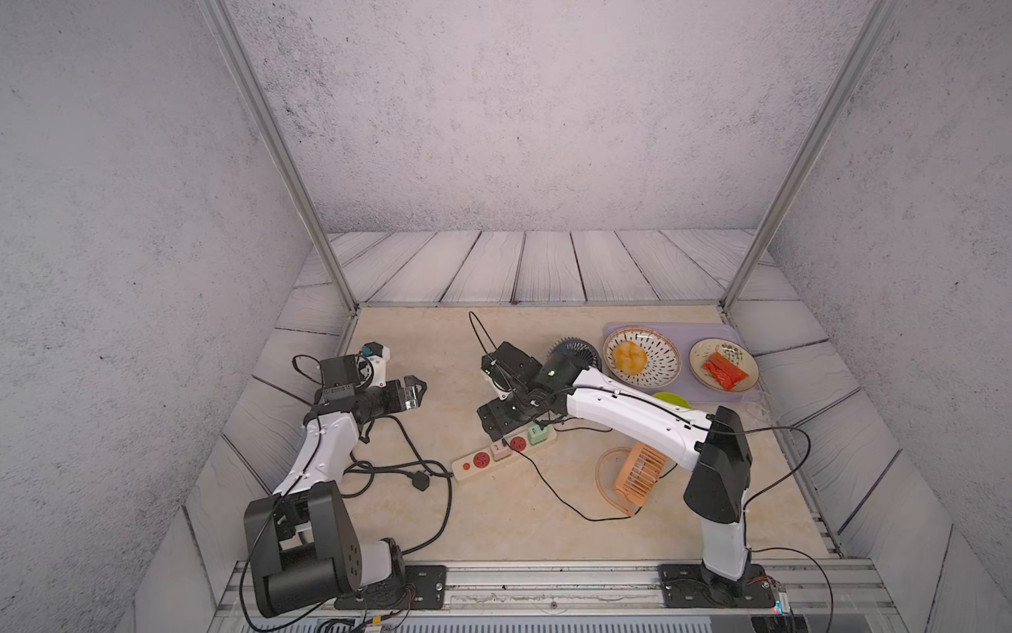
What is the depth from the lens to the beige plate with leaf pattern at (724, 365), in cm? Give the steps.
Actual size ~ 17.3 cm
Edges: (690, 365), (759, 365)
Apparent size = 759 - 690 = 69 px
Focal length ~ 400 px
Distance from the camera = focal length * actual size / apparent size = 400 * 17.3 / 69 = 100.3 cm
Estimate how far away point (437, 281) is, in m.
1.22
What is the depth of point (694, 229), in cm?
107.7
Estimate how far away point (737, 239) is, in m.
1.10
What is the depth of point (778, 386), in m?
1.05
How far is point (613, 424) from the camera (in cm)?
53.8
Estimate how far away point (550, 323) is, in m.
1.20
